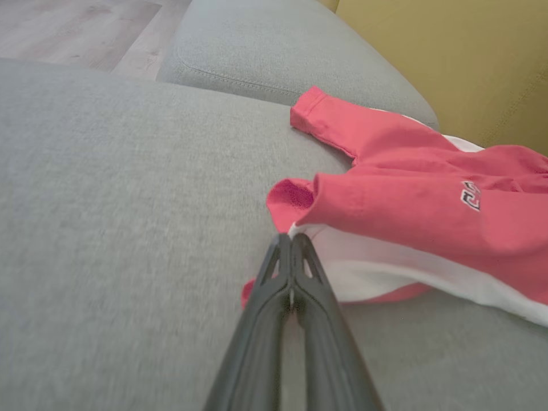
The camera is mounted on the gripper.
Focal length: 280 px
> So how far away from us is the spot at pixel <481, 17> in this picture? (in meters) Reply in plain English.
The spot at pixel <481, 17> sits about 0.547 m away.
> So how far away from us is the spot at pixel <344, 119> in this picture? (in meters) Reply in plain English.
The spot at pixel <344, 119> sits about 0.257 m away.
> So how far away from us is the mustard back cushion at <496, 63> in this picture? (in meters) Reply in plain English.
The mustard back cushion at <496, 63> sits about 0.508 m away.
> So how far away from us is the spot at pixel <128, 88> in this picture? (in meters) Reply in plain English.
The spot at pixel <128, 88> sits about 0.263 m away.
> So how far away from us is the spot at pixel <392, 360> in this picture? (in meters) Reply in plain English.
The spot at pixel <392, 360> sits about 0.126 m away.
> So how far away from us is the spot at pixel <462, 243> in this picture? (in meters) Reply in plain English.
The spot at pixel <462, 243> sits about 0.125 m away.
> From the camera, how far is the spot at pixel <147, 205>? (in meters) Reply in plain English.
Maybe 0.160 m.
